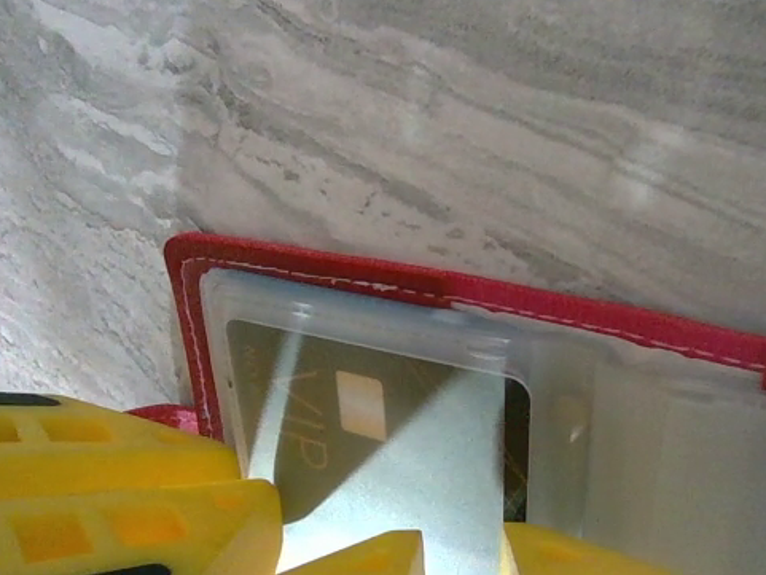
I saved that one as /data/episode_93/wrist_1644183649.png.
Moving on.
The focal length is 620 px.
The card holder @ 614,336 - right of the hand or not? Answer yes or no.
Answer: Yes.
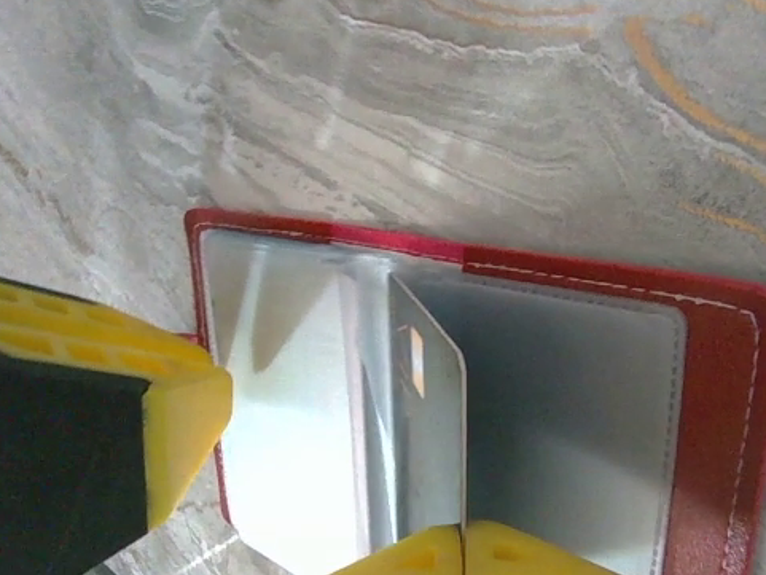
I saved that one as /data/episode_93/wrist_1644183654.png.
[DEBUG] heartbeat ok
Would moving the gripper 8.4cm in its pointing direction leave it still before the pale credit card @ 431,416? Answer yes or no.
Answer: No.
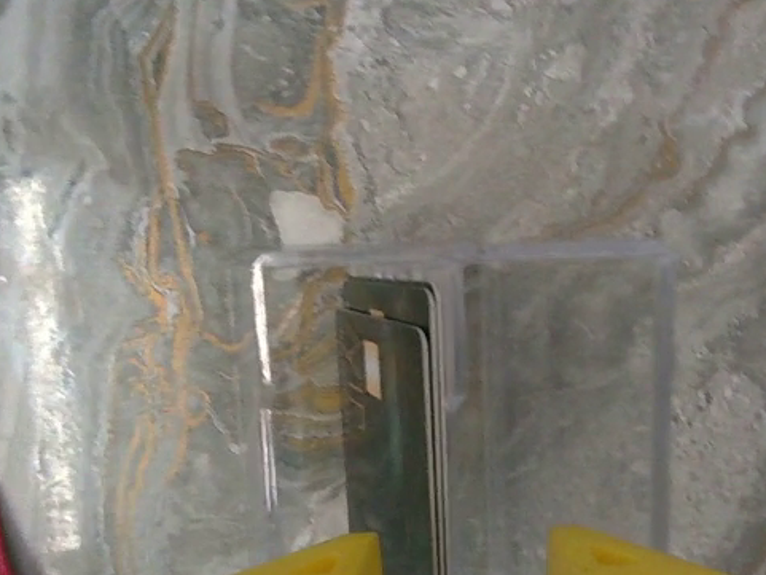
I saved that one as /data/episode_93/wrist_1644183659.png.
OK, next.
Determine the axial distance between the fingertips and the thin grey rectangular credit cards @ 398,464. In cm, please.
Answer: Approx. 2.7cm.
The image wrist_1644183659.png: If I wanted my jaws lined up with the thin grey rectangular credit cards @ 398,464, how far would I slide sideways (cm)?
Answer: Left by 1.2cm.
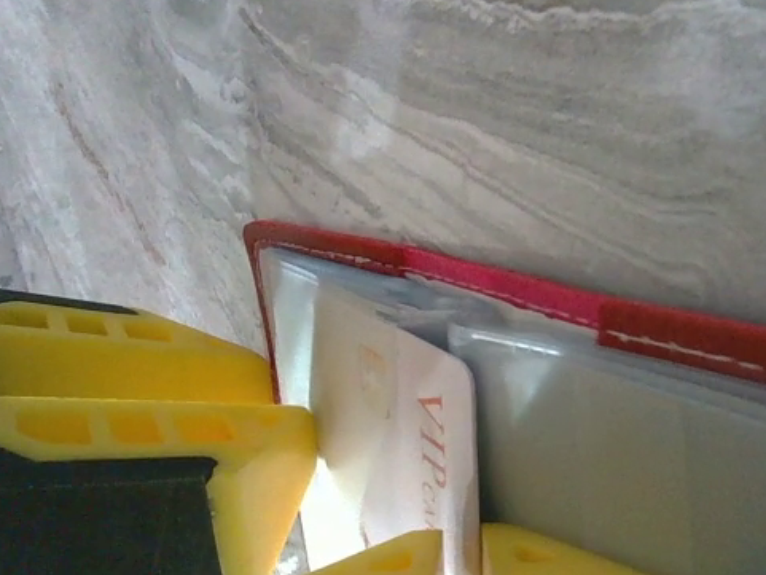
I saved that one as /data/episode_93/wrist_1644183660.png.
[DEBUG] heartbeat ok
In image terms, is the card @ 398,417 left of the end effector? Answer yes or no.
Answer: Yes.
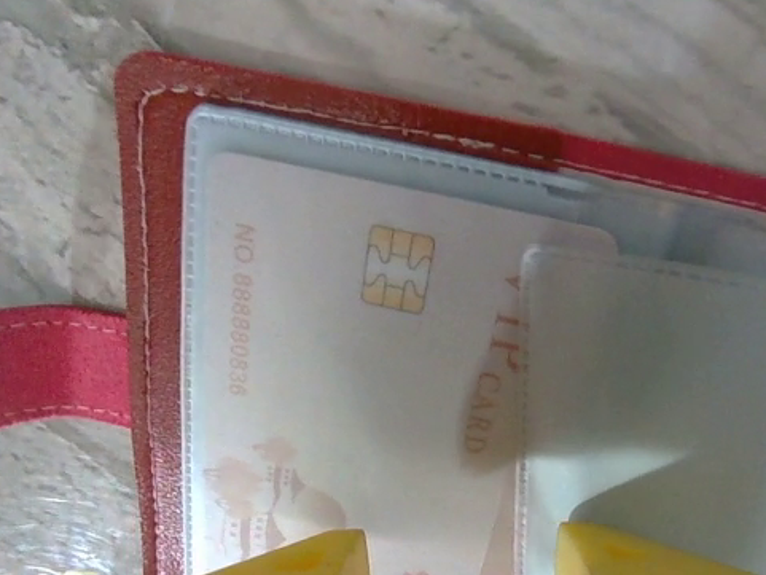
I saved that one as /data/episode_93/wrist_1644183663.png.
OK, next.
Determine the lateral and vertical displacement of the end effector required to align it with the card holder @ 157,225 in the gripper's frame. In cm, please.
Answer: Left by 4.4cm, up by 4.7cm.
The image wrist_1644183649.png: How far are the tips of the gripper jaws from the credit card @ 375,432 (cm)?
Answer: Approx. 2.3cm.
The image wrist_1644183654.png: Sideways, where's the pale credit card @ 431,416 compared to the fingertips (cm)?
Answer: Left by 0.6cm.
